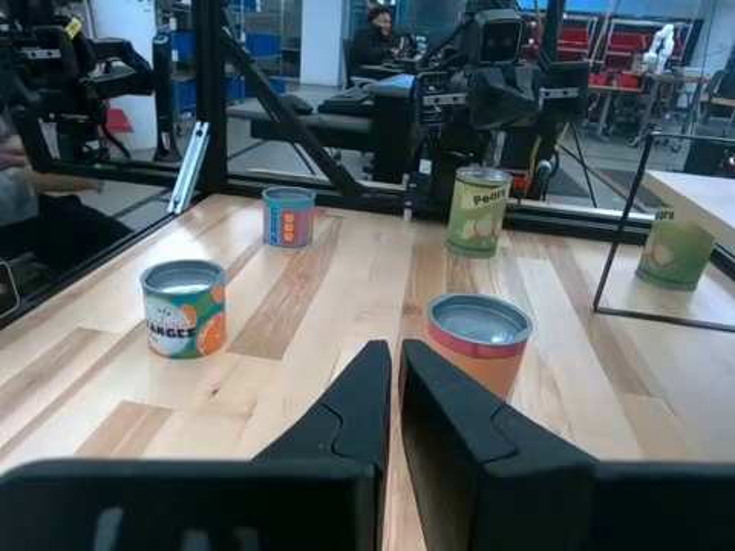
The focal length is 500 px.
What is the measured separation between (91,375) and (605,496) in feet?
1.31

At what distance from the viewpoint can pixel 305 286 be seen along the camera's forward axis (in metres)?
0.52

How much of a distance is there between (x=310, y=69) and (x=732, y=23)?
3.22m

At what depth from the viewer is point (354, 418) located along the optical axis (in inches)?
2.69

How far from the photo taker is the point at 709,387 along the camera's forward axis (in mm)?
419

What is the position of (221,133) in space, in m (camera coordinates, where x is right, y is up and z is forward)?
(-0.225, 0.217, 0.751)

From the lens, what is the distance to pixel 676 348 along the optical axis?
47.4 cm

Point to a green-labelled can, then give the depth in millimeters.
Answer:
(676, 244), 585 millimeters

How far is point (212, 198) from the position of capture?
2.518ft

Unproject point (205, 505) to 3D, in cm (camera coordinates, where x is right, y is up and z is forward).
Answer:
(-1.2, -1.7, 3.5)

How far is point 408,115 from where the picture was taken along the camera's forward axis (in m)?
1.10

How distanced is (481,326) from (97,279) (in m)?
0.40

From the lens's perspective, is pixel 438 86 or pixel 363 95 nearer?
pixel 438 86

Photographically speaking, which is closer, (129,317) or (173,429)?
(173,429)

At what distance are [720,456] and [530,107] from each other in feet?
1.10

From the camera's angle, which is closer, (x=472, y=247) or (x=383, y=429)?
(x=383, y=429)

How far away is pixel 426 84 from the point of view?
566 millimetres

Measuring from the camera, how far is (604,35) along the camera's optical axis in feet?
12.77
